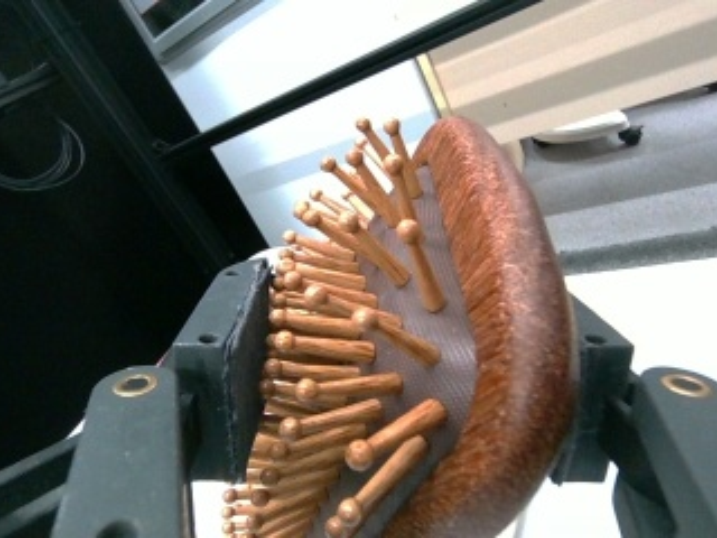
Q: At what distance from the camera does point [32, 270] appear?
A) 1.3 ft
B) 0.7 ft
C) 2.3 ft
D) 3.9 ft
A: D
Q: the depth at point [334, 117]?
A) 16.3 ft
B) 4.6 ft
C) 8.6 ft
D) 2.4 ft
A: B
Q: Please verify whether the lens is less than 2 ft from point [543, 101].
A) Yes
B) No
A: B
Q: Point [704, 151] farther than point [455, 196] by?
A) 11.9 ft
B) 6.0 ft
C) 4.3 ft
D) 8.5 ft
A: C
Q: Would you say point [90, 180] sits under 10 ft away from the camera?
A) No
B) Yes
A: B
